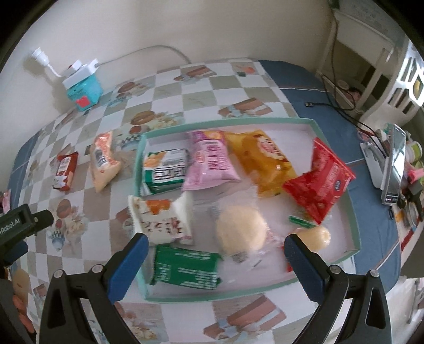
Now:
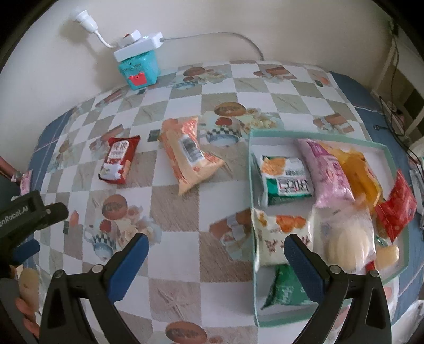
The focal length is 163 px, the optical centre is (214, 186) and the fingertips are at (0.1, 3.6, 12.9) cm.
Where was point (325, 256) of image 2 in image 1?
[215, 238]
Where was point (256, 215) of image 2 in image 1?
[134, 201]
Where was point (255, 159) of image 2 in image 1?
[142, 156]
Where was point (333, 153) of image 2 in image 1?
[217, 137]
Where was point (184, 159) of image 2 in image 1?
[95, 165]
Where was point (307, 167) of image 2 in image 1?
[189, 155]
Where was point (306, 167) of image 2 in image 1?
[187, 155]
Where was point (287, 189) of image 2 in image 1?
[161, 177]
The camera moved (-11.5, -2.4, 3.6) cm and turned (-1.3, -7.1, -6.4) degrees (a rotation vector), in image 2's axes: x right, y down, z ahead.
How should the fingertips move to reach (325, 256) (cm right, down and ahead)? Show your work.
In image 1: (215, 238)
Lens distortion: too large to triangulate
Estimated depth ≈ 14.8 cm
Right of the camera ≈ 13.1 cm
Down from the camera ≈ 8.3 cm
From the fingertips = (right, down, depth) − fingertips = (13.1, 8.3, 14.8) − (0.1, 3.6, 12.9) = (13.0, 4.7, 1.9) cm
Between the fingers? no
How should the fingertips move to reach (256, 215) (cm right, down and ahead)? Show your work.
In image 1: (134, 201)
Lens distortion: too large to triangulate
Estimated depth ≈ 15.3 cm
Right of the camera ≈ 4.1 cm
Down from the camera ≈ 2.8 cm
From the fingertips = (right, down, depth) − fingertips = (4.1, 2.8, 15.3) − (0.1, 3.6, 12.9) = (4.0, -0.8, 2.4) cm
Between the fingers? no
